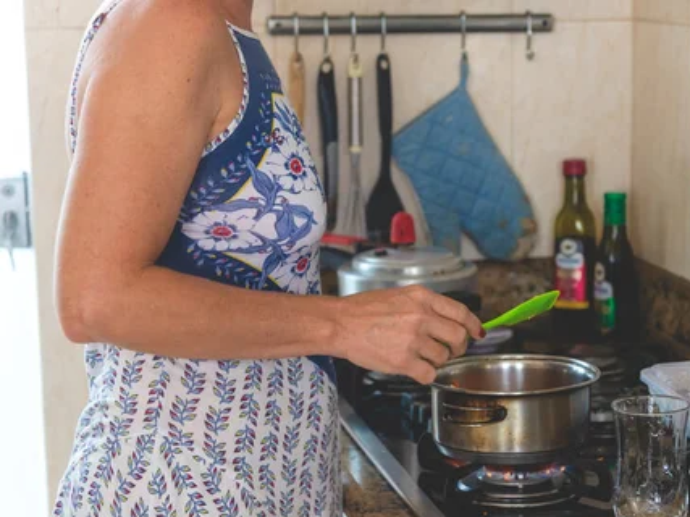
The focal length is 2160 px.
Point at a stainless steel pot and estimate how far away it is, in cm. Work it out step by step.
Position in the image: (511, 407)
Edges: (435, 416), (589, 401)
Size in the image = √((589 − 435)² + (416 − 401)²) = 155 px
Real size ≈ 17.6 cm
Depth = focal length × real size / size in the image = 2160 × 17.6 / 155 = 245.3 cm
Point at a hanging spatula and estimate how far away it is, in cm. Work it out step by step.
Position in the image: (385, 183)
Edges: (382, 241), (385, 54)
Size in the image = √((385 − 382)² + (241 − 54)²) = 187 px
Real size ≈ 27.6 cm
Depth = focal length × real size / size in the image = 2160 × 27.6 / 187 = 318.8 cm
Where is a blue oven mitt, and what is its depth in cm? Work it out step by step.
Position in the image: (464, 178)
Edges: (429, 109), (508, 259)
Size in the image = √((508 − 429)² + (259 − 109)²) = 170 px
Real size ≈ 25.3 cm
Depth = focal length × real size / size in the image = 2160 × 25.3 / 170 = 321.5 cm
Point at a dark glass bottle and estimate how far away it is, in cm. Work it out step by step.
Position in the image: (574, 257)
Edges: (574, 160), (574, 340)
Size in the image = 340 − 160 = 180 px
Real size ≈ 26.4 cm
Depth = focal length × real size / size in the image = 2160 × 26.4 / 180 = 316.8 cm
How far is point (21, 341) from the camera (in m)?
3.265
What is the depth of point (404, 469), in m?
2.579
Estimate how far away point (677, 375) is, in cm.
259.4
